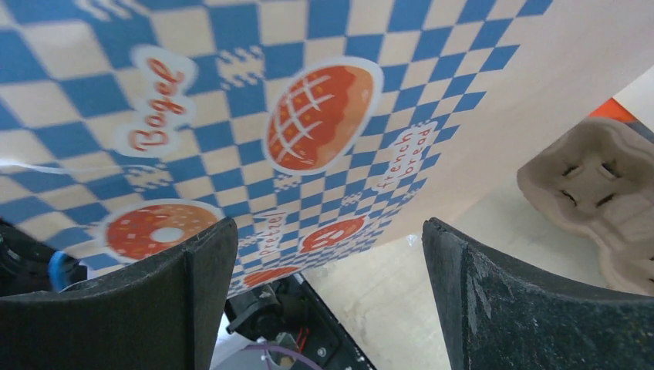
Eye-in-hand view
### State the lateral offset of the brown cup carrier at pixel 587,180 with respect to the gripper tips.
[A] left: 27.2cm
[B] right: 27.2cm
[B]

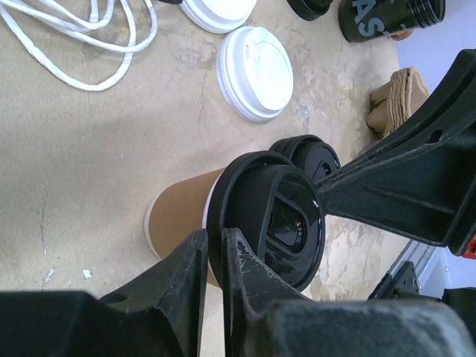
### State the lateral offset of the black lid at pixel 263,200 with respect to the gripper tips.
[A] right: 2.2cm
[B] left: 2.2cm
[A]

